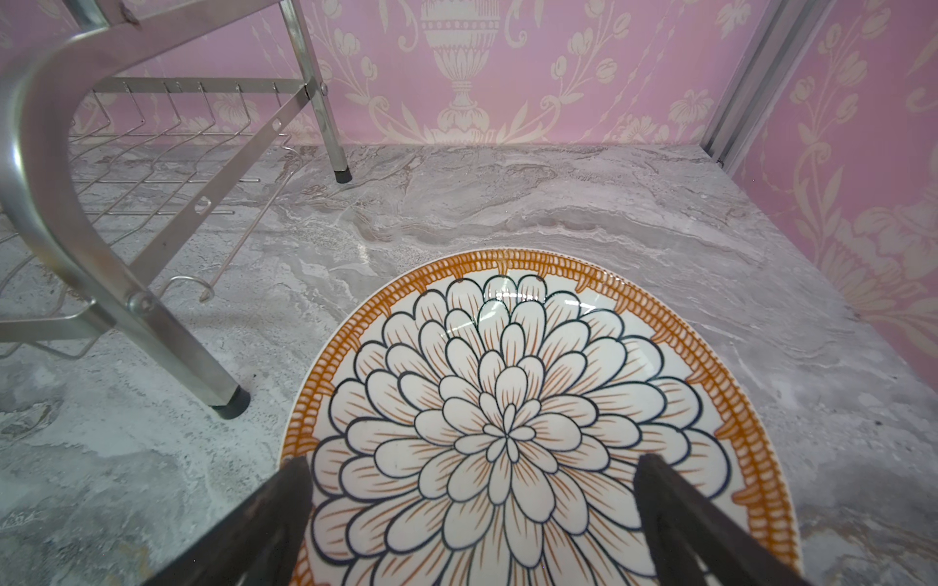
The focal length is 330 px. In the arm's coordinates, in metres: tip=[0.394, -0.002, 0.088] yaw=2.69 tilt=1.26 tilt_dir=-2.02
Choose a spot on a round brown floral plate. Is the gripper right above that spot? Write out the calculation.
Round brown floral plate: pixel (490, 395)
Spot straight below the gripper: (472, 538)
Error right in the image ~ 0.010 m
Error up in the image ~ 0.062 m
Image right, in the arm's axes = (cos(yaw), sin(yaw)) = (cos(2.69), sin(2.69)) = (-0.900, 0.436)
Image up, in the arm's axes = (-sin(yaw), cos(yaw)) = (-0.436, -0.900)
Move = error right * image right + error up * image up = 0.010 * (-0.900, 0.436) + 0.062 * (-0.436, -0.900) = (-0.036, -0.051) m
Target = tip + move = (0.394, -0.002) + (-0.036, -0.051) = (0.358, -0.053) m
Distance to move = sqrt((-0.036)**2 + (-0.051)**2) = 0.062 m
Lined up (within 0.02 m)? 0.062 >= 0.02, so no
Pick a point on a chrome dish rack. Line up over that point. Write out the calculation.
Chrome dish rack: pixel (93, 282)
Spot straight below the gripper: (472, 538)
Error right in the image ~ -0.138 m
Error up in the image ~ 0.052 m
Image right, in the arm's axes = (cos(yaw), sin(yaw)) = (cos(2.69), sin(2.69)) = (-0.900, 0.436)
Image up, in the arm's axes = (-sin(yaw), cos(yaw)) = (-0.436, -0.900)
Move = error right * image right + error up * image up = -0.138 * (-0.900, 0.436) + 0.052 * (-0.436, -0.900) = (0.102, -0.107) m
Target = tip + move = (0.394, -0.002) + (0.102, -0.107) = (0.496, -0.109) m
Distance to move = sqrt(0.102**2 + (-0.107)**2) = 0.148 m
Lined up to begin with (within 0.02 m)? 0.148 >= 0.02, so no
